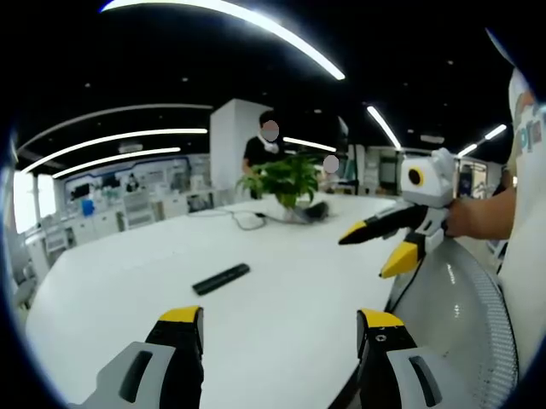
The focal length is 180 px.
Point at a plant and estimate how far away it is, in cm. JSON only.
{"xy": [288, 178], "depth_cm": 74.1}
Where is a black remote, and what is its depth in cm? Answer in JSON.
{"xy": [203, 287], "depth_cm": 34.0}
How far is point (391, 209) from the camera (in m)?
0.240
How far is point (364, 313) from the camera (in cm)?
9.0
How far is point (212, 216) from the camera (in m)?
1.028
